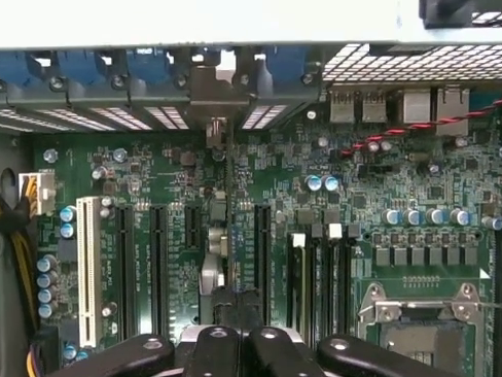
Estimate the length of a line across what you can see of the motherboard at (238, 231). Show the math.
Real span ≈ 27.5 cm
Endpoints: (39, 221), (496, 244)
Span in pixels = √((496 − 39)² + (244 − 221)²) = 458 px
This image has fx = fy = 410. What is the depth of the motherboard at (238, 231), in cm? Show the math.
Depth = focal length × real span / span in pixels = 410 × 27.5 / 458 = 24.6 cm
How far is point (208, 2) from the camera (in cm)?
8.9
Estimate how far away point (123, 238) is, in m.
0.241
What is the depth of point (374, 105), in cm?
22.2
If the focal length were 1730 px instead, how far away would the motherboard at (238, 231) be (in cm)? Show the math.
Depth = focal length × real span / span in pixels = 1730 × 27.5 / 458 = 103.9 cm
